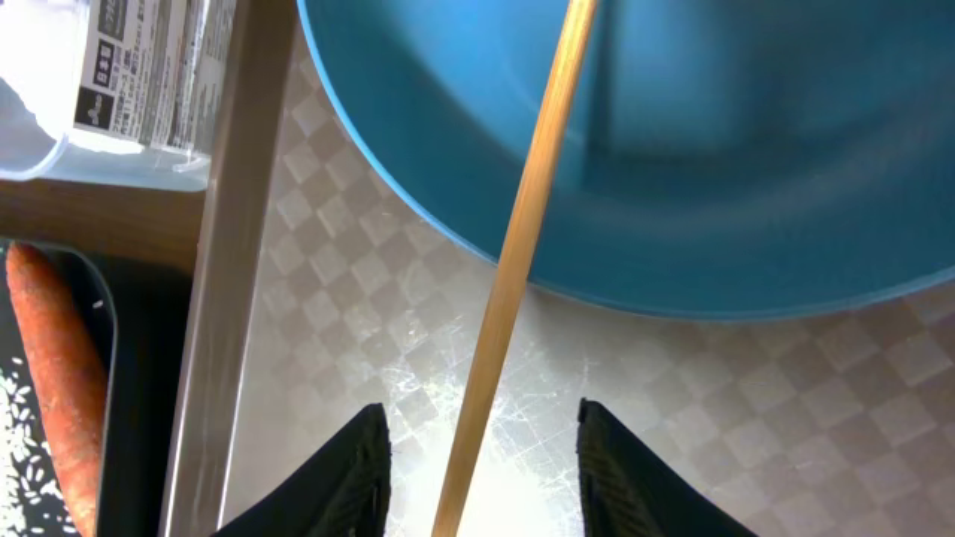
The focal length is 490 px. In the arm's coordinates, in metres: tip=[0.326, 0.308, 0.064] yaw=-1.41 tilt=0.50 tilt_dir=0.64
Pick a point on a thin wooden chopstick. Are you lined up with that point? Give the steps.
Thin wooden chopstick: at (505, 297)
Going straight down, the gripper lands at: (524, 371)
Gap right in the image ≈ 0.004 m
Gap up in the image ≈ 0.029 m
Image right, in the arm's axes = (cos(yaw), sin(yaw)) = (cos(-1.41), sin(-1.41)) = (0.160, -0.987)
Image up, in the arm's axes = (-sin(yaw), cos(yaw)) = (0.987, 0.160)
Move = gap right × image right + gap up × image up = 0.004 × (0.160, -0.987) + 0.029 × (0.987, 0.160) = (0.029, 0.001) m
New position = tip + move = (0.326, 0.308) + (0.029, 0.001) = (0.355, 0.309) m
Length of the move = √(0.029² + 0.001²) = 0.029 m
Lined up (within 0.02 m)? 0.029 ≥ 0.02, so no
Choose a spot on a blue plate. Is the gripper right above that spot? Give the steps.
Blue plate: at (754, 194)
Going straight down, the gripper lands at: (524, 371)
Gap right in the image ≈ 0.068 m
Gap up in the image ≈ 0.057 m
Image right, in the arm's axes = (cos(yaw), sin(yaw)) = (cos(-1.41), sin(-1.41)) = (0.160, -0.987)
Image up, in the arm's axes = (-sin(yaw), cos(yaw)) = (0.987, 0.160)
Move = gap right × image right + gap up × image up = 0.068 × (0.160, -0.987) + 0.057 × (0.987, 0.160) = (0.067, -0.058) m
New position = tip + move = (0.326, 0.308) + (0.067, -0.058) = (0.393, 0.250) m
Length of the move = √(0.067² + (-0.058)²) = 0.089 m
Lined up (within 0.02 m)? 0.089 ≥ 0.02, so no
